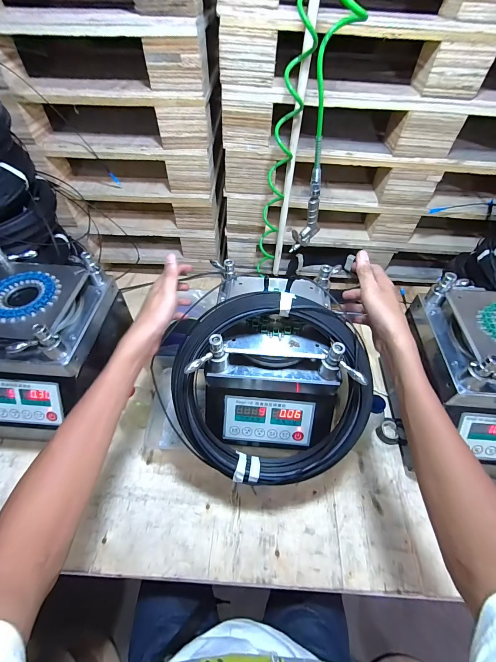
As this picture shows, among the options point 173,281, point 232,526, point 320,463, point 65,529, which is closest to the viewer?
point 65,529

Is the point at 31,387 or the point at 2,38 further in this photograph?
the point at 2,38

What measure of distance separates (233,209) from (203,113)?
0.24 metres

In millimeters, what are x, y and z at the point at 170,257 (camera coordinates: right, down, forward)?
(-114, -108, 428)

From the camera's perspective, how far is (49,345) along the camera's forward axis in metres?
0.45

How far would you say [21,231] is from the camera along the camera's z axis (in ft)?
2.30

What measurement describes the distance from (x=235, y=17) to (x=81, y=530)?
1.01m

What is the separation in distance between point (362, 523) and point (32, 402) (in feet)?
2.10

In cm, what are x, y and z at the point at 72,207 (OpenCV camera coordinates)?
(-55.4, -39.1, 92.1)

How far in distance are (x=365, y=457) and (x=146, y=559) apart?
45.1cm

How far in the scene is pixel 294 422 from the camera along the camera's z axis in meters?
0.50

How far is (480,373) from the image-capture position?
1.409ft

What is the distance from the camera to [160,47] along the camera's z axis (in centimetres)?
62.1

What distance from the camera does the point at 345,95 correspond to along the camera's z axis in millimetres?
669

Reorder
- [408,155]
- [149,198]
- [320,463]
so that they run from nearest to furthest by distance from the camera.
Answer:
[320,463]
[408,155]
[149,198]

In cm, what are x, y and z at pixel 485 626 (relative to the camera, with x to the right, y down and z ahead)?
(19.8, 24.5, 24.2)

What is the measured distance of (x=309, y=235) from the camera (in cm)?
70.3

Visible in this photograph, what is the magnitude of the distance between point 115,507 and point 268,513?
28.8 centimetres

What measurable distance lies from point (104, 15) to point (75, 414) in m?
0.79

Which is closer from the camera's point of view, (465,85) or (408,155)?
(465,85)

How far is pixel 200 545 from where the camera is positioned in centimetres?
51.5

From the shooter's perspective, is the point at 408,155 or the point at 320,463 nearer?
the point at 320,463

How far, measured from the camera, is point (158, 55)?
63.2cm
